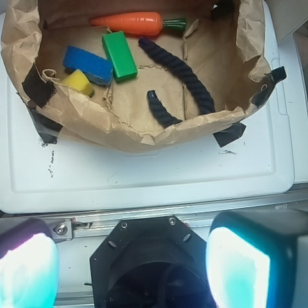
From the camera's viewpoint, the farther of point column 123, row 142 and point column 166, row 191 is point column 166, row 191.
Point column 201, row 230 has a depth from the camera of 28.7 centimetres.
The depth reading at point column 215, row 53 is 29.8 centimetres.
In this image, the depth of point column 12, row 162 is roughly 26.3 centimetres.
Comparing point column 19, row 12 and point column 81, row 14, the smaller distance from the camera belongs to point column 19, row 12.
